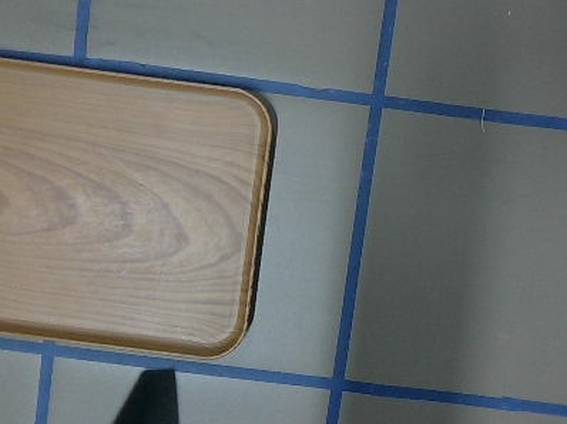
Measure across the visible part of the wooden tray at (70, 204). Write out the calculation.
True size ~ 22.2 cm
Opposite edges: (51, 337), (84, 70)
Size in pixels = sqrt((84 - 51)**2 + (337 - 70)**2) = 269 px
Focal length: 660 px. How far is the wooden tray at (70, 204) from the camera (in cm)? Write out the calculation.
Distance = focal length * true size / size in pixels = 660 * 22.2 / 269 = 54.5 cm
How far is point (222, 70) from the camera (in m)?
0.533
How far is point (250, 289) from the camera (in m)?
0.544
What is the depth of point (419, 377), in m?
0.553
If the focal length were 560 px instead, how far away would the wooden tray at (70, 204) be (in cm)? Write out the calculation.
Distance = focal length * true size / size in pixels = 560 * 22.2 / 269 = 46.2 cm
